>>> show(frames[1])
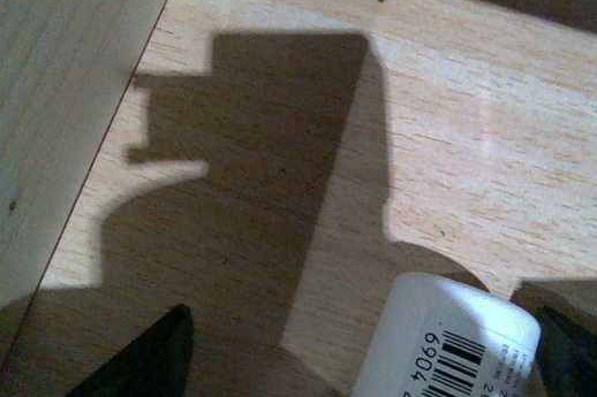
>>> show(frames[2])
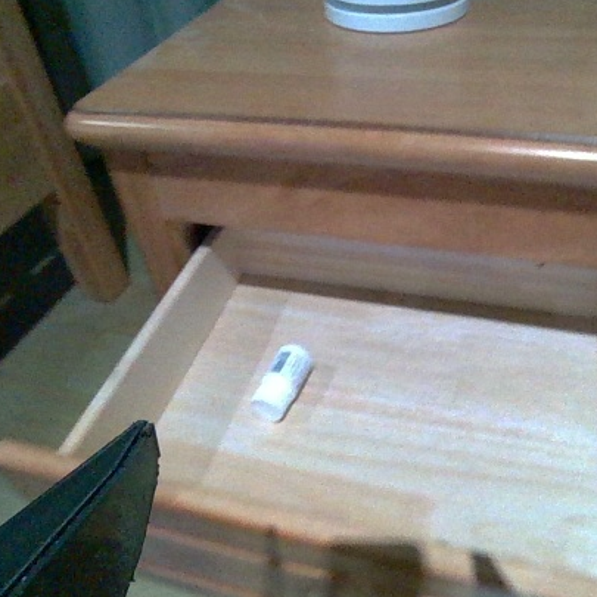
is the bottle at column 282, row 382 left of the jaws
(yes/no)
yes
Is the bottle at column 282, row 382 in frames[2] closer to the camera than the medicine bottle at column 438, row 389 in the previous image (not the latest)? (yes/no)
no
